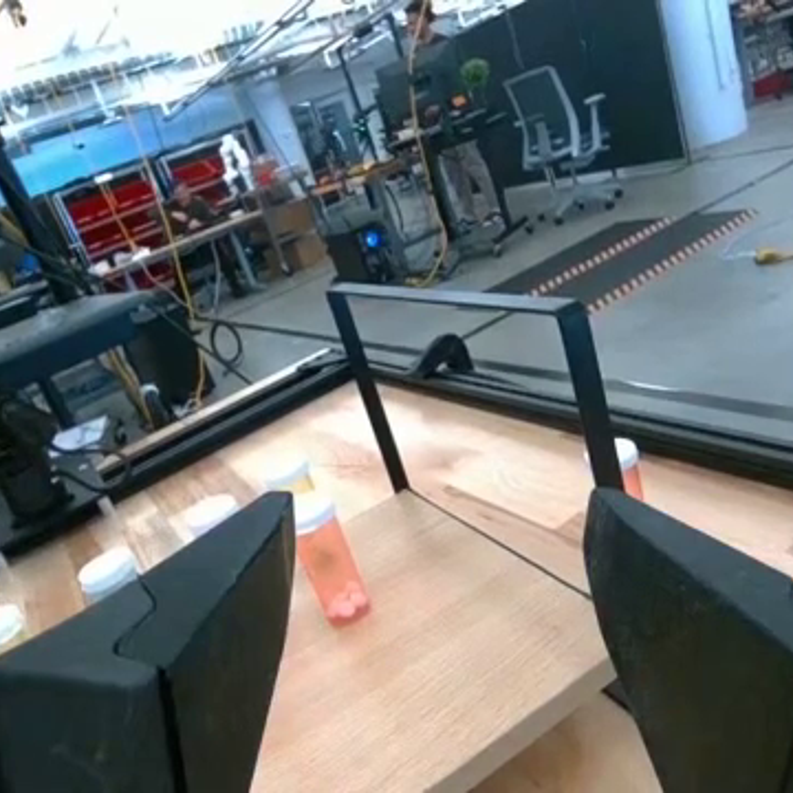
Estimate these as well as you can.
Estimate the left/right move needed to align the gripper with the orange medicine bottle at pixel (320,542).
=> left by 3.8 centimeters
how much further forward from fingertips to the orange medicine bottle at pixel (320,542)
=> about 20.9 centimeters
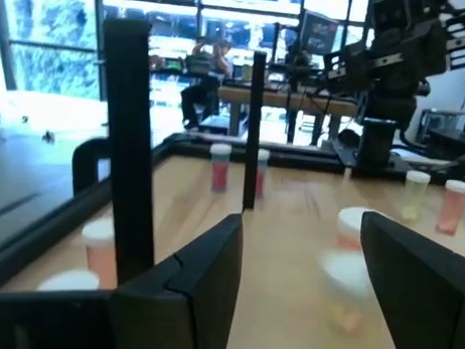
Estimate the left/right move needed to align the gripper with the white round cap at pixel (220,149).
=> left by 7.7 centimeters
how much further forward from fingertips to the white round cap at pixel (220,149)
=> about 31.0 centimeters
